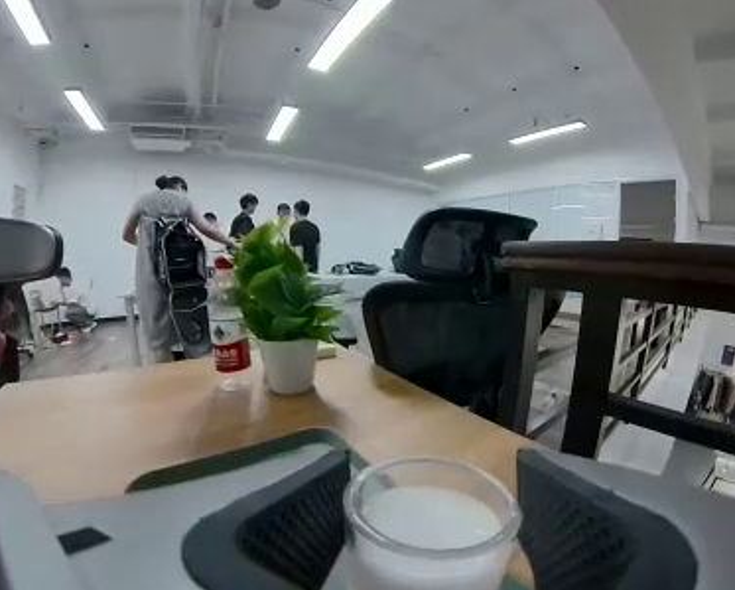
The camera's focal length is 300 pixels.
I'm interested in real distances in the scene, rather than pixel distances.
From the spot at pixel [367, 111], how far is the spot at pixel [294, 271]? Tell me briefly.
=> Close to 225.5 in.
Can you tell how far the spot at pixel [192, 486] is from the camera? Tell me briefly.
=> Estimated at 10.2 in.
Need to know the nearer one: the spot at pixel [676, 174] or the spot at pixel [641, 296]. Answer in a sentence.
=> I'd say the spot at pixel [641, 296].
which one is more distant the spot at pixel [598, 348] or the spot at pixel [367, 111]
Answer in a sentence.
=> That would be the spot at pixel [367, 111].
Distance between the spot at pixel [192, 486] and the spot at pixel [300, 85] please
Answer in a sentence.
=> The distance is about 211.9 in.
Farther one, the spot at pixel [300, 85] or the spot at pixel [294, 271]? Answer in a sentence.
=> The spot at pixel [300, 85] is farther.
